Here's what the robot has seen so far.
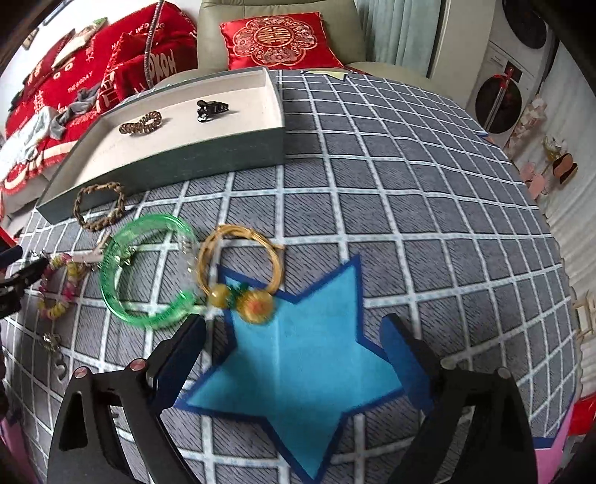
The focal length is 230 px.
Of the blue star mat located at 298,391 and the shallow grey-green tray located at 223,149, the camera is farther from the shallow grey-green tray.
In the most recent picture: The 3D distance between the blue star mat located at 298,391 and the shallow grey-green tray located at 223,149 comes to 16 cm.
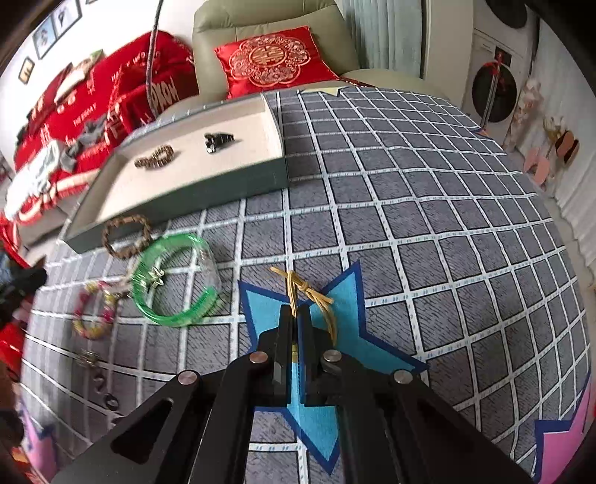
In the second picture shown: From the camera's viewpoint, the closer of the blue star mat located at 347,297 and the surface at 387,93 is the blue star mat located at 347,297.
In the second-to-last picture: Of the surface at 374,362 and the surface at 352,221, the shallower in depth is the surface at 374,362.
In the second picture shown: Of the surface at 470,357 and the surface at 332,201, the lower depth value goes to the surface at 470,357.
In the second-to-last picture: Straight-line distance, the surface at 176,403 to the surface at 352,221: 16 cm.
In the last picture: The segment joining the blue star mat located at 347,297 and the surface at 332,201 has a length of 9 cm.
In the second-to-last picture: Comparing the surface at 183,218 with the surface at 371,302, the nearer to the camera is the surface at 371,302.
